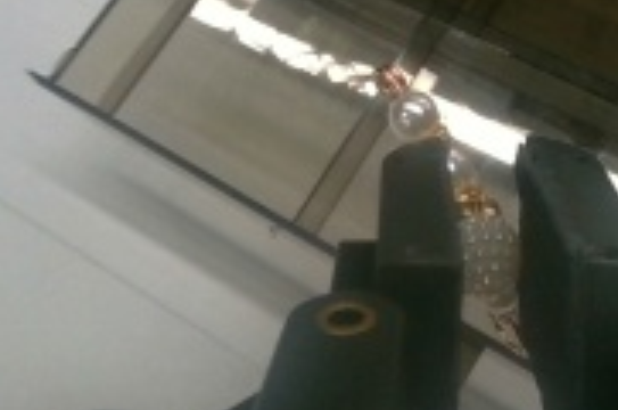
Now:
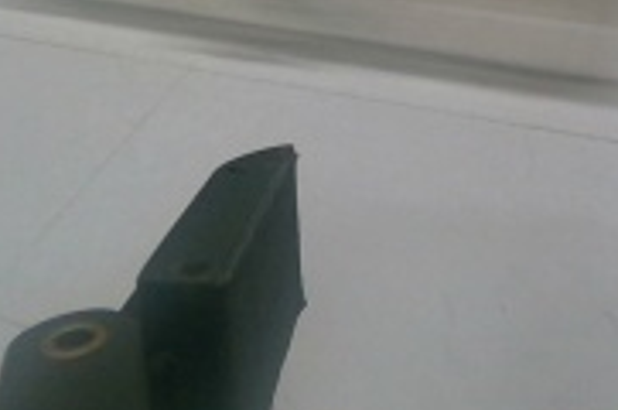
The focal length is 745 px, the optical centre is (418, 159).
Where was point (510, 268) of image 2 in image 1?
out of view
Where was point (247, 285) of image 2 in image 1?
on the gripper
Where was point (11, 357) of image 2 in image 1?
on the gripper
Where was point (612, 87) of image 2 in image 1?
out of view
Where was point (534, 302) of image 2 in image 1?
out of view
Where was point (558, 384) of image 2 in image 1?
out of view
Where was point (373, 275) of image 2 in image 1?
out of view
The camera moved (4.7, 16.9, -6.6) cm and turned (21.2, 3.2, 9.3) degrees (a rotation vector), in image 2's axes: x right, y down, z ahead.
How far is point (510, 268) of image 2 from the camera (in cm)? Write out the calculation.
In image 1: out of view, so can't triangulate
Estimated depth ≈ 16.6 cm
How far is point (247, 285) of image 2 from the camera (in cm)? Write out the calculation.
In image 1: it moves with the camera, so can't triangulate
Estimated depth ≈ 7.6 cm
